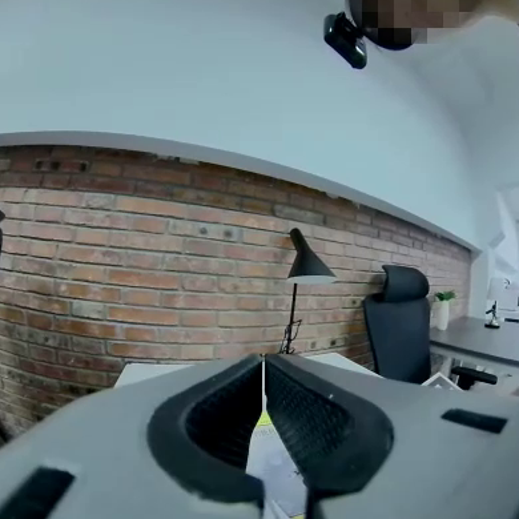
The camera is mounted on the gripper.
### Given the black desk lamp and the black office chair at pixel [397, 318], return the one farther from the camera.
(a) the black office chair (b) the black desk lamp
(a) the black office chair

